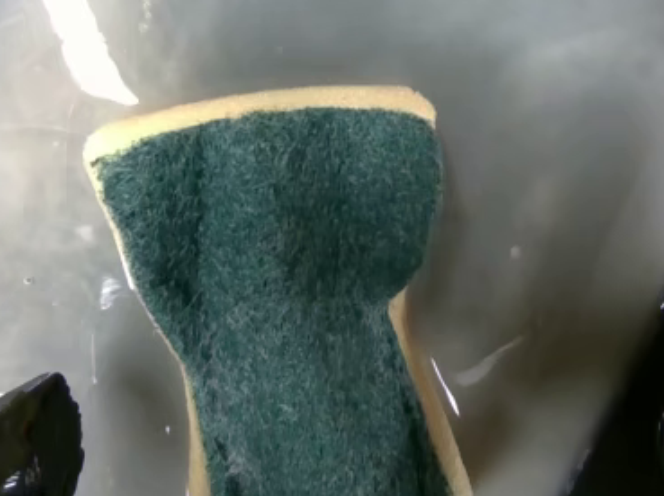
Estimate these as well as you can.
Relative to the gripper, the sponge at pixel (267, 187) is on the left.
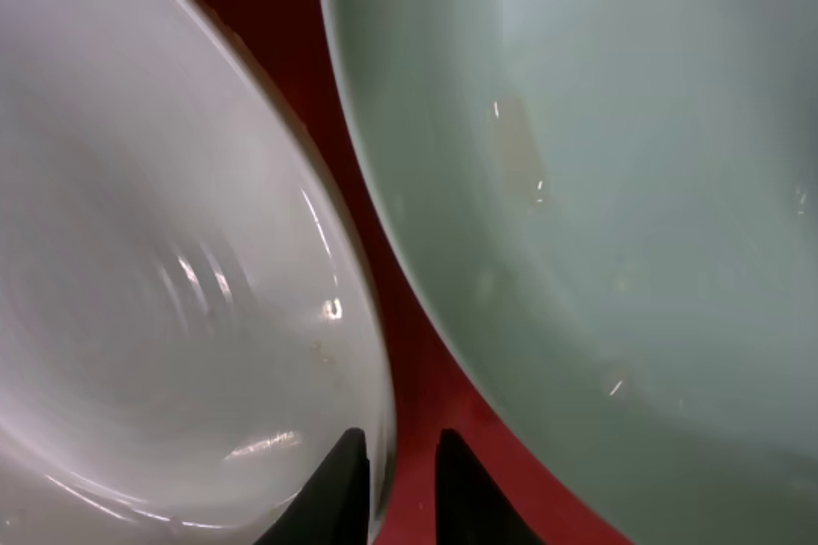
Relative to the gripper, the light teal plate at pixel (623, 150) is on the right.
